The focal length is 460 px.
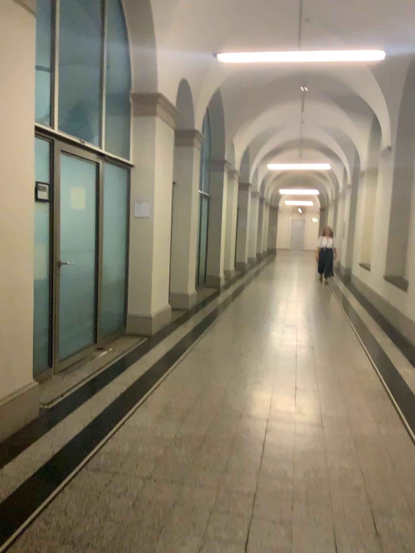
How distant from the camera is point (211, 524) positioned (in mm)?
2188

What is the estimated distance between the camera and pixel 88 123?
16.4 feet

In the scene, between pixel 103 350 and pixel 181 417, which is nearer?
pixel 181 417

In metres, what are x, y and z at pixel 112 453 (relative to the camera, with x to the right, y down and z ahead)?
(-0.57, 1.12, 2.80)

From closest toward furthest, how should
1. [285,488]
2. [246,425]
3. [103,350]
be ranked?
[285,488] < [246,425] < [103,350]

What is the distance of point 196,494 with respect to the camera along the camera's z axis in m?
2.42

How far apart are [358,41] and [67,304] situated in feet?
11.9

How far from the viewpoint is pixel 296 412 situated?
11.6ft

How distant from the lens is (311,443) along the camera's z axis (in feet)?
9.97

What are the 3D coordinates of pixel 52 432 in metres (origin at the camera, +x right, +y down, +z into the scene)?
(-1.03, 1.08, 3.06)

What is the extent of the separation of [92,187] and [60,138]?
847mm

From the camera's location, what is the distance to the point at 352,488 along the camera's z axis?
253 centimetres

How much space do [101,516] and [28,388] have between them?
127cm

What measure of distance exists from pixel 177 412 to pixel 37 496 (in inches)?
50.8

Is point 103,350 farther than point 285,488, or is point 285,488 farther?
point 103,350

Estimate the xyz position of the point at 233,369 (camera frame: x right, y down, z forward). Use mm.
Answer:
(260, 961, 4461)

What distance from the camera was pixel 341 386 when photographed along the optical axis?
13.6 feet

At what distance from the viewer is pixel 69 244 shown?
454 centimetres

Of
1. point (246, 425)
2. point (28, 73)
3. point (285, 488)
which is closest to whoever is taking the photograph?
point (285, 488)

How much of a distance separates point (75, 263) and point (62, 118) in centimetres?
142

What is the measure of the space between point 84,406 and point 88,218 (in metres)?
2.19

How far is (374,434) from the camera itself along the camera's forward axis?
321 cm
